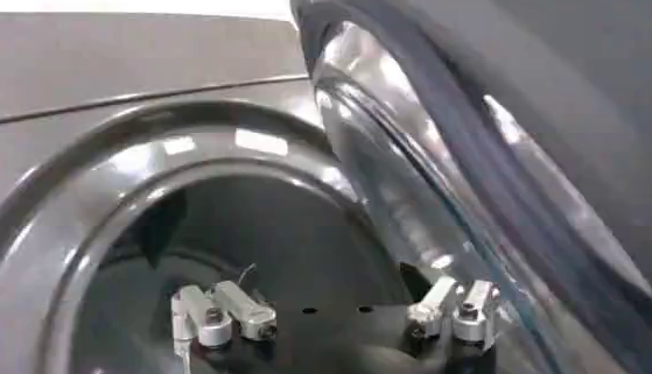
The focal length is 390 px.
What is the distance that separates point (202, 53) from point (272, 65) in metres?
0.120

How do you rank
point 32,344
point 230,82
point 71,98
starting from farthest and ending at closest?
point 230,82 > point 71,98 > point 32,344

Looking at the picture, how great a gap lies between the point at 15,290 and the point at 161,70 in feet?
0.989

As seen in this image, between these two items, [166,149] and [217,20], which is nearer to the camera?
[166,149]

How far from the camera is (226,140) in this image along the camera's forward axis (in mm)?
462

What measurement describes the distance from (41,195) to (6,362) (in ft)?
0.437

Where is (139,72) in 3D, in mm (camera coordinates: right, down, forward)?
(-230, -141, 460)

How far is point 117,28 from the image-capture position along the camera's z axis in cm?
47.4

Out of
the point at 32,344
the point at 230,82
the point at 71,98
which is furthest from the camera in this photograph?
the point at 230,82

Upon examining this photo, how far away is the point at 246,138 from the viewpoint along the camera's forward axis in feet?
1.571

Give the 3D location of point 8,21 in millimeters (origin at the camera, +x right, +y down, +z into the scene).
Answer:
(-342, -178, 395)

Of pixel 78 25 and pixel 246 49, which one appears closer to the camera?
pixel 78 25

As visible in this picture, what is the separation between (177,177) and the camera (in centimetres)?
40.9

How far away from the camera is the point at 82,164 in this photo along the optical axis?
35.0 cm

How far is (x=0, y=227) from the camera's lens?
0.303 meters

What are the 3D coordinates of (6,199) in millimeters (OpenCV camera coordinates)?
(-272, 11, 315)

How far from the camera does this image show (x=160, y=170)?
39.8 cm

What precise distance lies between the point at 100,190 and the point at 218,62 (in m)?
0.278

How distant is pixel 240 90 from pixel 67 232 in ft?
0.993

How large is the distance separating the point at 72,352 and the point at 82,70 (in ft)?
0.972

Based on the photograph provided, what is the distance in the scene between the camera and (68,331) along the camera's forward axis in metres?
0.299

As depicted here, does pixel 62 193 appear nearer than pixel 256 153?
Yes

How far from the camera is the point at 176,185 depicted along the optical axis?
0.406m
